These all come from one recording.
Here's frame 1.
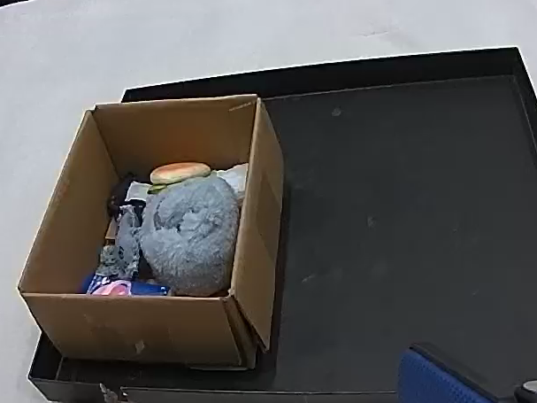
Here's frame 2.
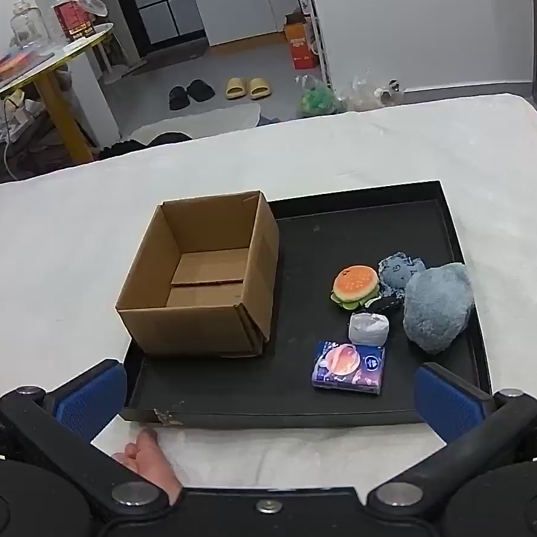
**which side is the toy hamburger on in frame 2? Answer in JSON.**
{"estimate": "right"}

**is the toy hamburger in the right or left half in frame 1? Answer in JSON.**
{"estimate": "left"}

